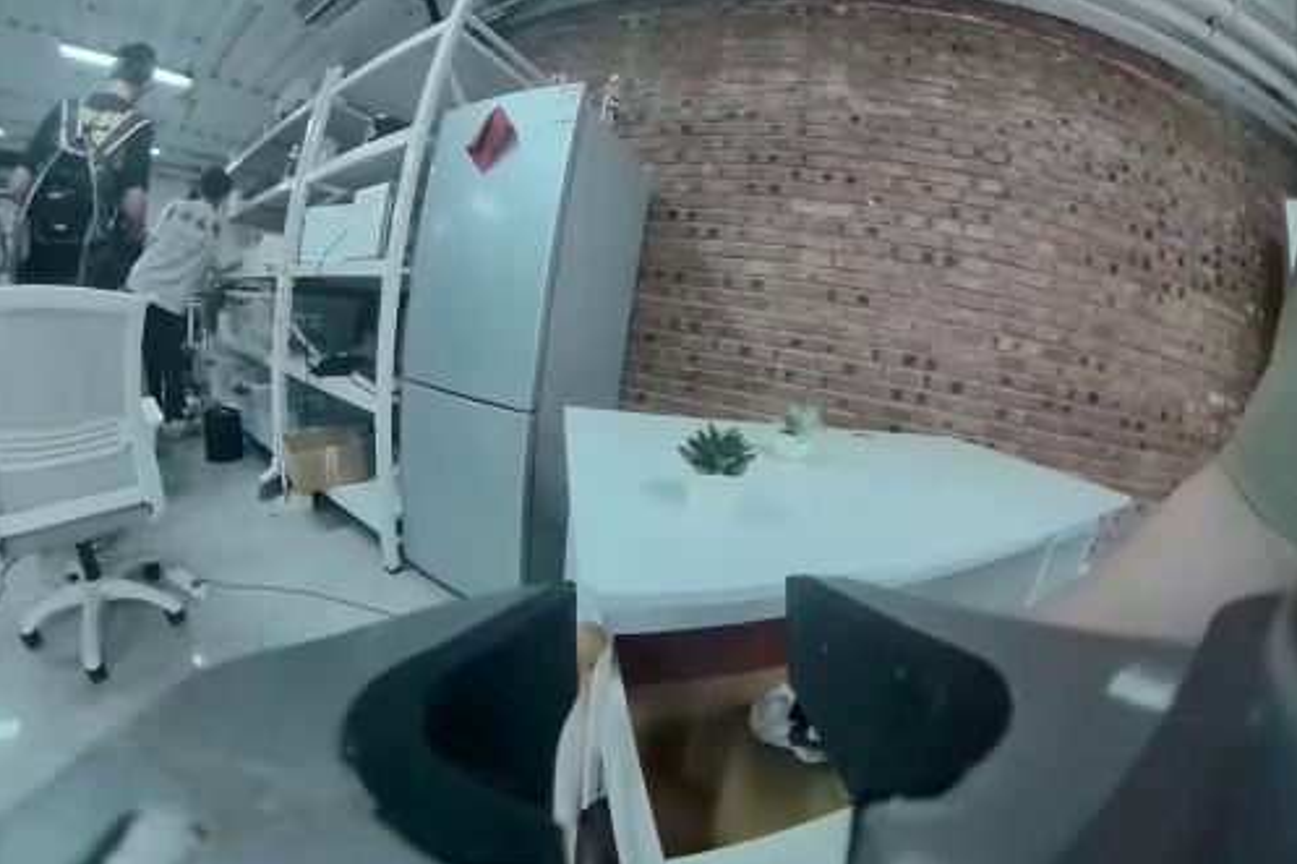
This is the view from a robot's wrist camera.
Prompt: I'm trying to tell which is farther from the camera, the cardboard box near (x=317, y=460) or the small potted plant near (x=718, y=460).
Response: cardboard box

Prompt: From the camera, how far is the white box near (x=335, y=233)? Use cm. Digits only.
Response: 118.3

